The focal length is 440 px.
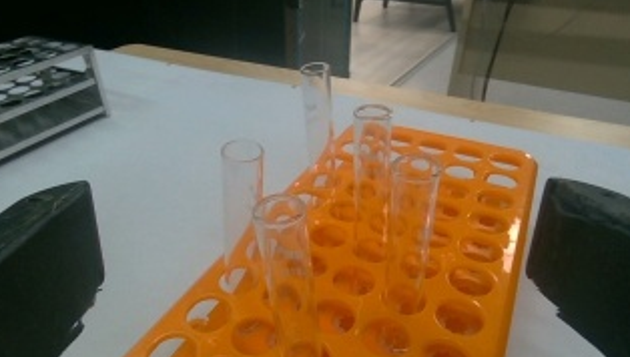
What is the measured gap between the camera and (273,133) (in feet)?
1.37

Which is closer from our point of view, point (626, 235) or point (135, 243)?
point (626, 235)

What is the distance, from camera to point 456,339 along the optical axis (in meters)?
0.16

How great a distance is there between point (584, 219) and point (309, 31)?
187.1 cm

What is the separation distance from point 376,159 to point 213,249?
14.0 centimetres

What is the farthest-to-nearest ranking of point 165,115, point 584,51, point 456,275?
1. point 584,51
2. point 165,115
3. point 456,275

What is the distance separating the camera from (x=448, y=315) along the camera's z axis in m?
0.18

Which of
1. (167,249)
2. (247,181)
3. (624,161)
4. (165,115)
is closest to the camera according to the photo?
(247,181)

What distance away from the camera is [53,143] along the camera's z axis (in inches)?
15.71

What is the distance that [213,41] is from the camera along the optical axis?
4.656ft

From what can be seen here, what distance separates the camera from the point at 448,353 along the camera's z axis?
16.2cm

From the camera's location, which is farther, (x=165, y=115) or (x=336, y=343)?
(x=165, y=115)

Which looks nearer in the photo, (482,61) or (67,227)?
(67,227)

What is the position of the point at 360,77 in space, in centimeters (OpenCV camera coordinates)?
(25.0, -57.4, 253.5)

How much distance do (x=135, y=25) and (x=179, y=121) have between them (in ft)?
2.79

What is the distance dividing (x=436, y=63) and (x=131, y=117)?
2.56 meters

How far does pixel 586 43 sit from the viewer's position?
135.7 centimetres

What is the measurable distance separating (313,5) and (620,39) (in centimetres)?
104.7

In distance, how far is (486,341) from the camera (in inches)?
6.41

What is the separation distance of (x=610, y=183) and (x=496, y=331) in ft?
0.78

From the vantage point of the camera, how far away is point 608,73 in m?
1.37

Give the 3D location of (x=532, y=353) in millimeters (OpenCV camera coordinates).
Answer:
(106, 87, 218)

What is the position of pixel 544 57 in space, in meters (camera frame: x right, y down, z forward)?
(0.710, -0.376, 1.426)
